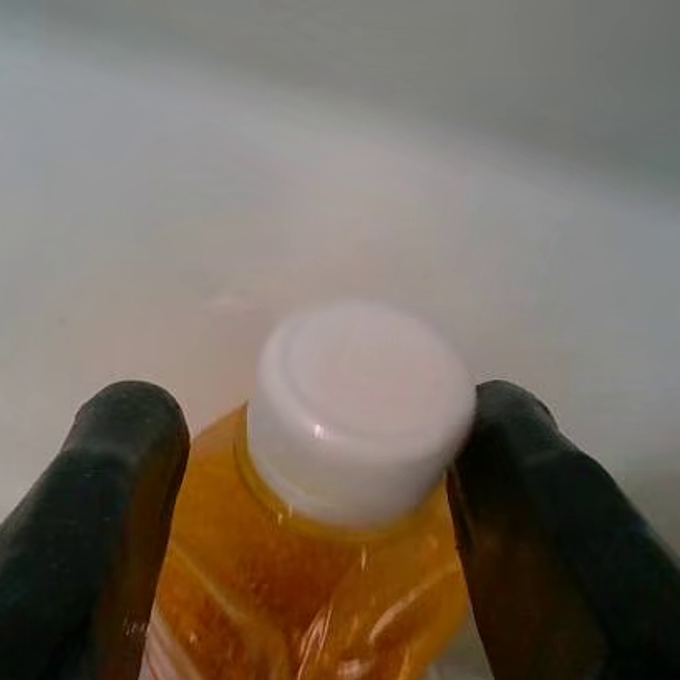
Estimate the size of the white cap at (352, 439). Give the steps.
True size ≈ 3.2 cm
Edge pixels: (331, 523), (387, 308)
Size in the image = √((387 − 331)² + (523 − 308)²) = 222 px
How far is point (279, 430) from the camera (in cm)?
8.4
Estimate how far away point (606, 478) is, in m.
0.08
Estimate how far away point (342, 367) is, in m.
0.09
